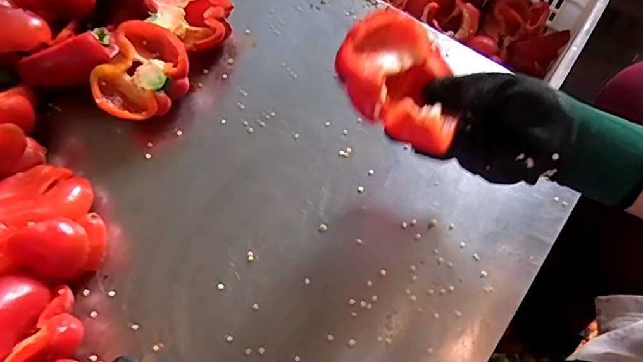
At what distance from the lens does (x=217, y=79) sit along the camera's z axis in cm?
51.4

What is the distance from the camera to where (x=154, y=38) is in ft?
1.582

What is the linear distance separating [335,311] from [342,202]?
103 millimetres

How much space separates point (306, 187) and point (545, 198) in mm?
236

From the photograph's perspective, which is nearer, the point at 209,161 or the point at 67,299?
the point at 67,299

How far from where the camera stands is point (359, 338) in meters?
0.396

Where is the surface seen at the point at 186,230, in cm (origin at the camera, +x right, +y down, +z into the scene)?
(-12.6, 4.7, 44.8)

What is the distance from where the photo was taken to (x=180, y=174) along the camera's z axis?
47.0 cm

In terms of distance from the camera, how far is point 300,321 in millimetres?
406

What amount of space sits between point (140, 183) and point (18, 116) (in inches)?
4.79

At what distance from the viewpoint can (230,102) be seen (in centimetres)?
50.0

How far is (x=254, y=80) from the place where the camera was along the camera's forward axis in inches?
19.97

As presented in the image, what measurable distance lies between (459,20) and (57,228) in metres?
0.634

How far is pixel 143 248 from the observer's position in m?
0.448

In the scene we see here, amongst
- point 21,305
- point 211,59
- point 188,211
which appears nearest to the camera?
point 21,305

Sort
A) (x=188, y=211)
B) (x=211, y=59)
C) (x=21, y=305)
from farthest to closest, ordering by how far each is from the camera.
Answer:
1. (x=211, y=59)
2. (x=188, y=211)
3. (x=21, y=305)

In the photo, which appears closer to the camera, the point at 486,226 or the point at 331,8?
the point at 486,226

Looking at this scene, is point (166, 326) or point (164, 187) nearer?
point (166, 326)

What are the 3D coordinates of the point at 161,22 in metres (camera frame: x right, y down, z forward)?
(-0.165, -0.166, 0.494)

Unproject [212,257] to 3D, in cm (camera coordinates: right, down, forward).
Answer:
(-10.0, 7.2, 43.7)

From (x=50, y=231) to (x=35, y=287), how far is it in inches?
1.87

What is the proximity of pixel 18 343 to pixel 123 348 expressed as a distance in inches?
2.92

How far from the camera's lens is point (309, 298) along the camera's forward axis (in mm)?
413
